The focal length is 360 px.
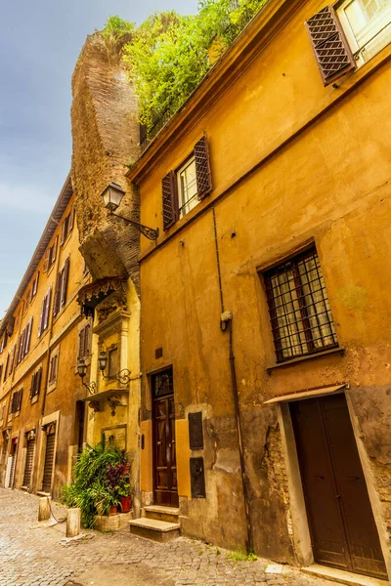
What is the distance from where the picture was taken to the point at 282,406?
16.2 feet

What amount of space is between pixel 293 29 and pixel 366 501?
7.16 meters

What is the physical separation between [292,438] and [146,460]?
3.80 metres

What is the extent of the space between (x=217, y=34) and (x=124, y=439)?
31.9 ft

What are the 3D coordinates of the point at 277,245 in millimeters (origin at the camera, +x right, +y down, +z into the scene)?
(1262, -733, 5539)

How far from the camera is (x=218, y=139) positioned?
24.2 ft

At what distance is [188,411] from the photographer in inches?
258

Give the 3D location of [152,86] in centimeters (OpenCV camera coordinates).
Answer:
(-119, -567, 982)

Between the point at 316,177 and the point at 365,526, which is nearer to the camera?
the point at 365,526

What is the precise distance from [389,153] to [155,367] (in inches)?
223

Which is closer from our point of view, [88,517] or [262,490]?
[262,490]

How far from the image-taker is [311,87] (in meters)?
5.61

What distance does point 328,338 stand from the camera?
479 centimetres

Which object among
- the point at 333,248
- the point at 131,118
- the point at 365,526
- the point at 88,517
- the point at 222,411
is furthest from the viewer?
the point at 131,118

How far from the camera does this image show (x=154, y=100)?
31.7ft

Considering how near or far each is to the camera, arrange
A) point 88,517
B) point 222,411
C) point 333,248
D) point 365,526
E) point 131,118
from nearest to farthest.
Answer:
1. point 365,526
2. point 333,248
3. point 222,411
4. point 88,517
5. point 131,118

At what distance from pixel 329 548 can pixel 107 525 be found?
4.47 metres

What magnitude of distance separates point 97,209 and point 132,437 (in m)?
6.03

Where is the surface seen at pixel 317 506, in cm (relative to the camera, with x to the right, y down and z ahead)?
(152, 268, 449)

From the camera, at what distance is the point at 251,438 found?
17.1 ft

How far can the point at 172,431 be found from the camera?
7.26 metres

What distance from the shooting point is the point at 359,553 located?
3979mm
